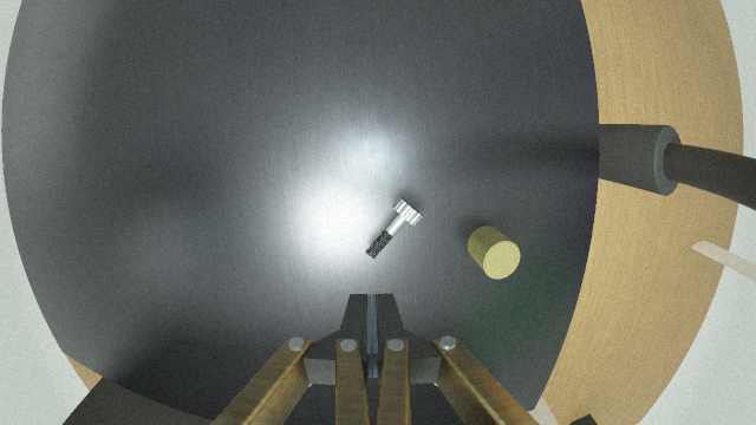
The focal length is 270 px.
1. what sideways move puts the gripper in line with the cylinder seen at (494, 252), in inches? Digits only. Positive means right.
3.6
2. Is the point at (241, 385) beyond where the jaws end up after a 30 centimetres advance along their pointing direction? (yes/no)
No.
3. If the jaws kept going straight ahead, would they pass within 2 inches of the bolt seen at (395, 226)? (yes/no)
Yes.
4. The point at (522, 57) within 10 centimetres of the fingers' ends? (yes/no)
No.
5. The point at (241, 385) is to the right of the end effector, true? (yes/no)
No.
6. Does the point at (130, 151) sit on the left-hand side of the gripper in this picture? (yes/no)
Yes.
